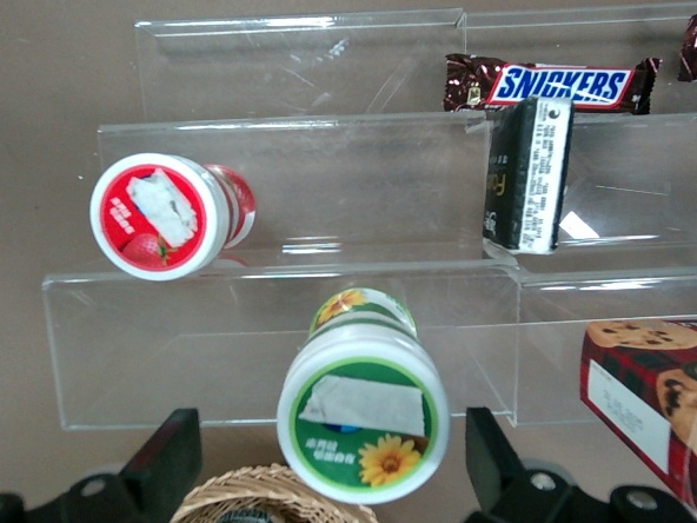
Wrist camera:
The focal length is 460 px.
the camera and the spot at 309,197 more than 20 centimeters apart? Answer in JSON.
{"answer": true}
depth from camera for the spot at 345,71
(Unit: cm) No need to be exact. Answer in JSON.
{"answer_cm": 34}
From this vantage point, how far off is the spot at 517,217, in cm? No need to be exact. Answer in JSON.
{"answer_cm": 22}
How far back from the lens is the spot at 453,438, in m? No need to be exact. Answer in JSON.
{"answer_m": 0.39}
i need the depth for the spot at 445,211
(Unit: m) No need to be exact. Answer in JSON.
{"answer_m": 0.35}
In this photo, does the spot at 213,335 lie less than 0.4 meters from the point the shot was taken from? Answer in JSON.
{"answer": true}
